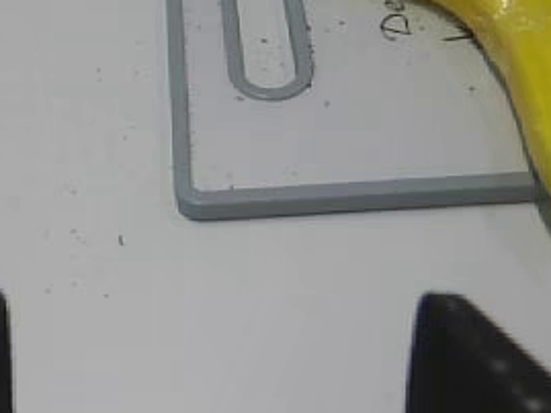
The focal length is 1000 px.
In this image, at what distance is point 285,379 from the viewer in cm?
39.1

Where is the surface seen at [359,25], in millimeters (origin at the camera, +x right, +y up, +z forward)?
(42, 90, 498)

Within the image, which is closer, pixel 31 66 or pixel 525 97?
pixel 525 97

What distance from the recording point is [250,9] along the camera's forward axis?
1.663 feet

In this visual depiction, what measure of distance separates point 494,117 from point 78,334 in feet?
0.683

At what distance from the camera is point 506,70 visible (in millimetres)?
455

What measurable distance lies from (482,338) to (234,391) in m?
0.286

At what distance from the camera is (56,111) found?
0.466m

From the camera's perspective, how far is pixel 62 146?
0.454 m

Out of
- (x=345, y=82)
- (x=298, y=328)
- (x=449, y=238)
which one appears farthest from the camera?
(x=345, y=82)

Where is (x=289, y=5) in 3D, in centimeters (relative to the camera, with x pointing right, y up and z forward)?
(0.8, 10.2, 50.4)

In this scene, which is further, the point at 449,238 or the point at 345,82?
the point at 345,82

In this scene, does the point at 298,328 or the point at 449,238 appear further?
the point at 449,238

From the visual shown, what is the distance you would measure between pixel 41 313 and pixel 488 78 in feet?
0.755

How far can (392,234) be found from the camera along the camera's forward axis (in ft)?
1.420

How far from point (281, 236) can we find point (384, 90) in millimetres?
92

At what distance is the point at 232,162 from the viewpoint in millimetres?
446

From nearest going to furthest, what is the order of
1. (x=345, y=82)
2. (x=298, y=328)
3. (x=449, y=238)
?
1. (x=298, y=328)
2. (x=449, y=238)
3. (x=345, y=82)

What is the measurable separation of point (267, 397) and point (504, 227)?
0.126m

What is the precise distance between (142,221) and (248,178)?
0.164 feet

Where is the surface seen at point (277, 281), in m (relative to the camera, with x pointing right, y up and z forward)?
(0.001, -0.030, 0.418)

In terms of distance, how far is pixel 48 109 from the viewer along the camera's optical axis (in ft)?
1.531

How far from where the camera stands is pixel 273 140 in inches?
17.88
